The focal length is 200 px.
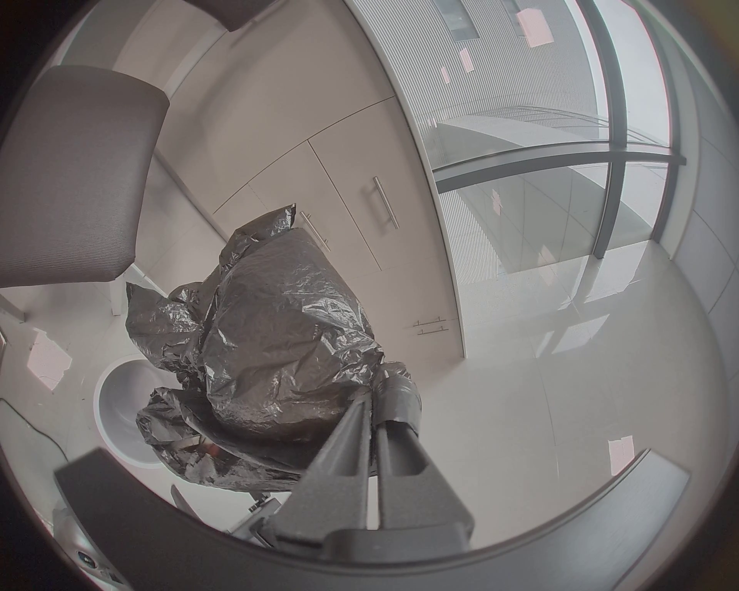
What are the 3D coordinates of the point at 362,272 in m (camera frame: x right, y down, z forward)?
(-0.022, -0.080, 0.693)

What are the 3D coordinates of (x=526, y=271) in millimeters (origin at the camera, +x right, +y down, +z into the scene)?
(1153, -180, 1226)

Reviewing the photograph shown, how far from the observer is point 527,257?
1111 mm

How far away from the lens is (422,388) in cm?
108.8

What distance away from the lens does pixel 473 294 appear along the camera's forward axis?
1.342 metres

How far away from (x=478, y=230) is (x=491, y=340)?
2.144 ft

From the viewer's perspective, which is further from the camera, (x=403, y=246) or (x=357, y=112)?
(x=403, y=246)

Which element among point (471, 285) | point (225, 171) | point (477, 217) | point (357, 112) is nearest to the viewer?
point (357, 112)

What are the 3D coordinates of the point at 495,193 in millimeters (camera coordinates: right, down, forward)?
(645, -522, 846)

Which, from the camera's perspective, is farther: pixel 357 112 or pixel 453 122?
pixel 453 122

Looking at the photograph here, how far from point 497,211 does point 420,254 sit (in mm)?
704

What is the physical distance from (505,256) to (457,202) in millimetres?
507

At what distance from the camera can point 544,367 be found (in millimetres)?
826

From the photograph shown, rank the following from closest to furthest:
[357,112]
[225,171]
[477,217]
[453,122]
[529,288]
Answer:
1. [357,112]
2. [225,171]
3. [453,122]
4. [477,217]
5. [529,288]

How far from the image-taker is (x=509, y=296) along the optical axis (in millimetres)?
1191

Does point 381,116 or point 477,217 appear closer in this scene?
point 381,116

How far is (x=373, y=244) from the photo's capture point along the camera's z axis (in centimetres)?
59.9

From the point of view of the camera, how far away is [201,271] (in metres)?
0.595

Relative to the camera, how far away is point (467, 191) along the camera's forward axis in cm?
86.6

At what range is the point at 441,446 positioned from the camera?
2.714 feet

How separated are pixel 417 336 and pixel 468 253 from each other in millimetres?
612

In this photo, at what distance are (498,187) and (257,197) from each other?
105.4 centimetres

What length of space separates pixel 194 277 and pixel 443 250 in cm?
84.6
